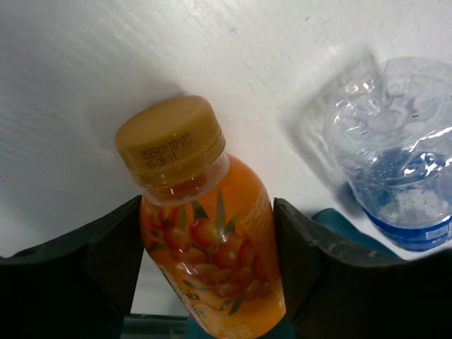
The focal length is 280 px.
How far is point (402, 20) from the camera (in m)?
0.14
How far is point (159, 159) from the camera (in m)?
0.10
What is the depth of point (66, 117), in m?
0.11
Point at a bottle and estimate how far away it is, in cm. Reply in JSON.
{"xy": [206, 215], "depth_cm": 10.0}
